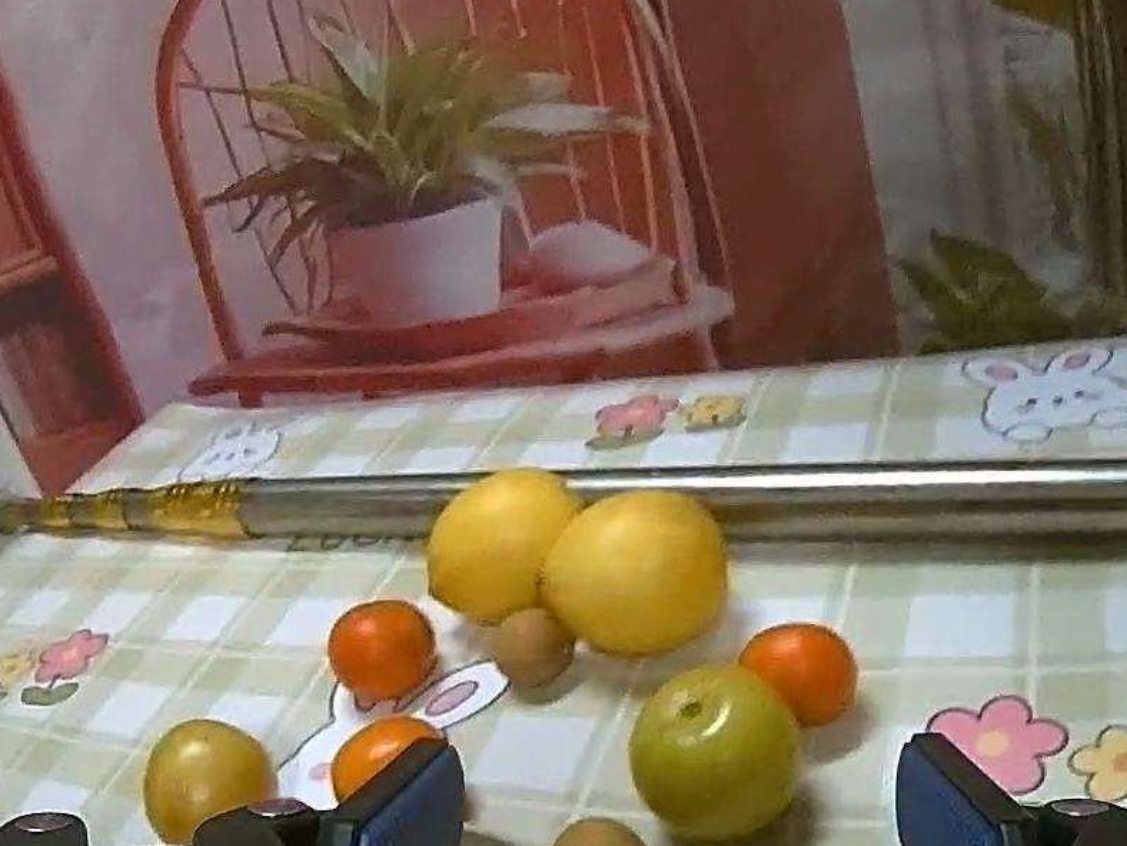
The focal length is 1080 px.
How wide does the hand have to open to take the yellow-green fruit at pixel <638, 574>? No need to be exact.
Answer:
My estimate is 6 cm.
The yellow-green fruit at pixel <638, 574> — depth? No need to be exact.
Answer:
Estimated at 34 cm.
